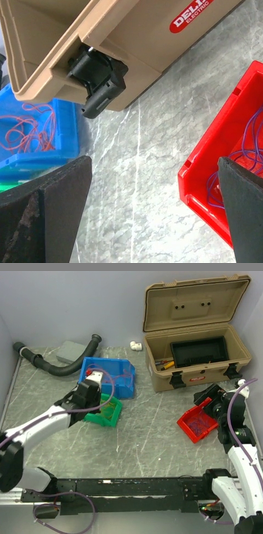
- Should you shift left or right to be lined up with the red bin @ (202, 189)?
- Right
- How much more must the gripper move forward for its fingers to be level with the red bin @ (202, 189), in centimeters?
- 5.4cm
